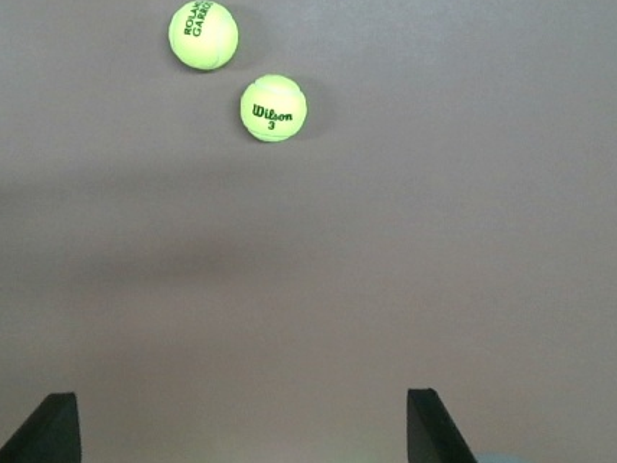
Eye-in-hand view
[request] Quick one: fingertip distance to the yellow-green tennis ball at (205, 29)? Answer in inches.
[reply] 17
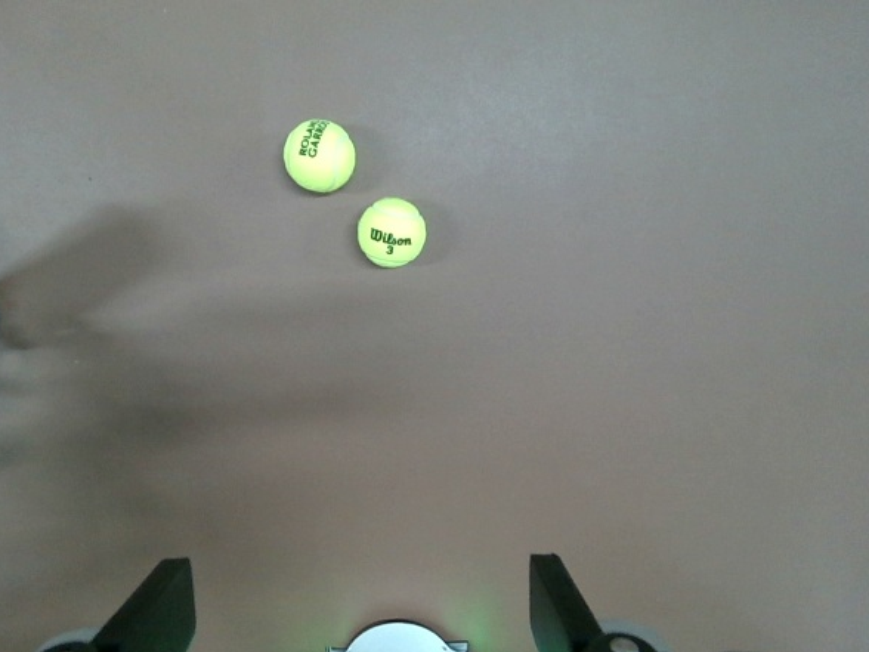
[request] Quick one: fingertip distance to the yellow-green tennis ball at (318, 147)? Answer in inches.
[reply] 17
